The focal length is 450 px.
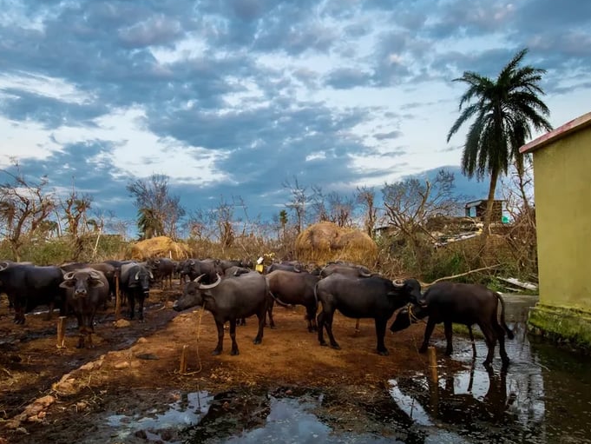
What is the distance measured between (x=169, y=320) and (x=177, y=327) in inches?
56.7

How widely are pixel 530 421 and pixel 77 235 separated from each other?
24.8m

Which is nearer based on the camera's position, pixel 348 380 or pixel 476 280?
pixel 348 380

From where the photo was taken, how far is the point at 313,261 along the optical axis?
20902 millimetres

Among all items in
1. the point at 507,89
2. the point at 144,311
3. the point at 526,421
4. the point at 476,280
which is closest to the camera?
the point at 526,421

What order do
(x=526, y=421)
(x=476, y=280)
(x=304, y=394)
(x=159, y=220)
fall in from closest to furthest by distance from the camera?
(x=526, y=421)
(x=304, y=394)
(x=476, y=280)
(x=159, y=220)

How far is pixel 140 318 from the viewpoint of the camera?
11751mm

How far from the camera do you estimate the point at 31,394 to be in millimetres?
5892

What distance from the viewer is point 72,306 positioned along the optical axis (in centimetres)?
891

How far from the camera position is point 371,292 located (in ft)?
27.7

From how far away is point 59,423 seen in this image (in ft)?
16.2

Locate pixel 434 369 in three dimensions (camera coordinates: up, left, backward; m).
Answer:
(-1.99, -1.87, -6.18)

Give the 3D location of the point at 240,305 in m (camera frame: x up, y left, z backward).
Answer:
(-1.54, 1.01, -8.37)

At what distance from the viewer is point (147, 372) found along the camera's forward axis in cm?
691

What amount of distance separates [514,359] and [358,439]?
14.1ft

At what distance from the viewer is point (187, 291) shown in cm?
831

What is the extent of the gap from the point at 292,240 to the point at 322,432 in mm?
20720

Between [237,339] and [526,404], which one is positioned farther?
[237,339]

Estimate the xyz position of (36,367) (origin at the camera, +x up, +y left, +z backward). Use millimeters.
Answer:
(-2315, 4105, -7123)

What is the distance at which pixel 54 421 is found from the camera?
4989 mm

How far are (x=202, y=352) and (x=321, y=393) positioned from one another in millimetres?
2802

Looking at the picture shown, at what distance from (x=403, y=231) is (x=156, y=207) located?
23230 millimetres

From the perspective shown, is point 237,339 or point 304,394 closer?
point 304,394
